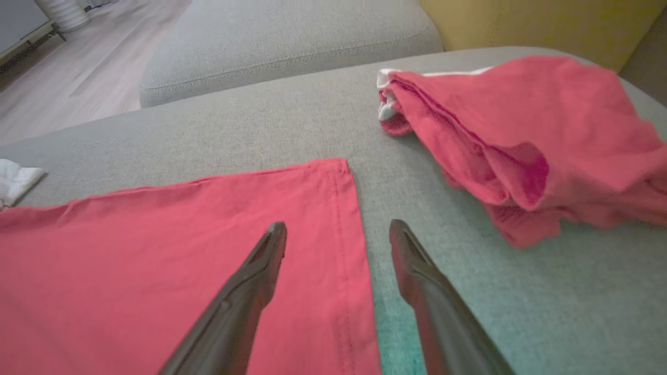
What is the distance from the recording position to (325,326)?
11.8 centimetres

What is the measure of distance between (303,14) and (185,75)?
8.75 inches

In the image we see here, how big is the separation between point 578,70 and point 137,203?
32.4cm

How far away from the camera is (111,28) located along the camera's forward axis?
197.0 cm

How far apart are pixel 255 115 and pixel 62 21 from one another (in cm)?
337.1

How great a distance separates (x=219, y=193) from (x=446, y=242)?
14.4 cm

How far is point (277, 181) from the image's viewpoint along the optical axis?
0.172m

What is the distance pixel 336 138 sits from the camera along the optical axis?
0.647ft

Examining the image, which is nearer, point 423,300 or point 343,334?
point 423,300

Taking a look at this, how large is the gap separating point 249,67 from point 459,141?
1.264 ft

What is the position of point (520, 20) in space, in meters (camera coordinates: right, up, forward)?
(0.267, 0.270, 0.352)

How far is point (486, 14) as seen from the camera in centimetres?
37.1

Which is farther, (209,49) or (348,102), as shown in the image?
(209,49)

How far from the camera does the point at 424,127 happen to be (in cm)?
14.2

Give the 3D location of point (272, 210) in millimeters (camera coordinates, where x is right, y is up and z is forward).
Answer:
(-38, -1, 158)

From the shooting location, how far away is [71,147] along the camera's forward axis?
25.0 centimetres

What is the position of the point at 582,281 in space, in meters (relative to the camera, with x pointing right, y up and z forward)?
(0.123, -0.036, 0.121)

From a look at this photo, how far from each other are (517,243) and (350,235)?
82 millimetres

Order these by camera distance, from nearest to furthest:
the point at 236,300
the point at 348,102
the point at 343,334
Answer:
the point at 236,300 < the point at 343,334 < the point at 348,102

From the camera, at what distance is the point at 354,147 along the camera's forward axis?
189 mm

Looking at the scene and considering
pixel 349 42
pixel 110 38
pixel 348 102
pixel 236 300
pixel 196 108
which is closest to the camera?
pixel 236 300

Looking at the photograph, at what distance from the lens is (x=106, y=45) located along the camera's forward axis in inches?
67.89

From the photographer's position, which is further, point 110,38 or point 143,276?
point 110,38
